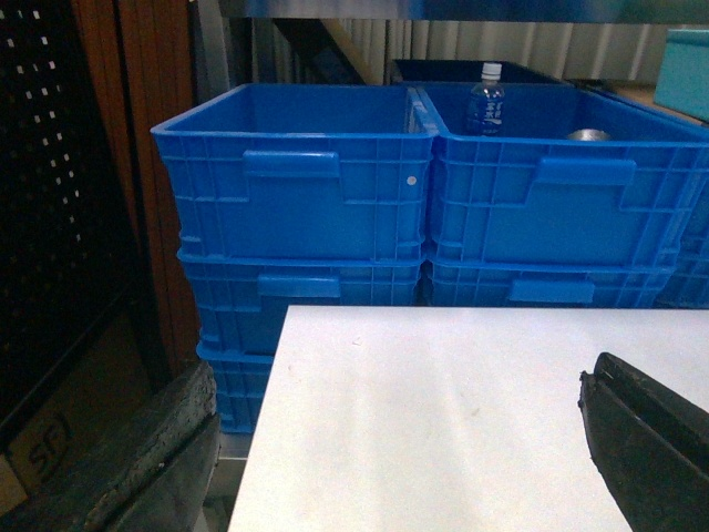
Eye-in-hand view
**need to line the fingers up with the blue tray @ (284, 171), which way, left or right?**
left

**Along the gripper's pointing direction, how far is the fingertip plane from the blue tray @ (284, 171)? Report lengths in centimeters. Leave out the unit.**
40.1

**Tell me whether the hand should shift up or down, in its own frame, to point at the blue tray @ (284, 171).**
down

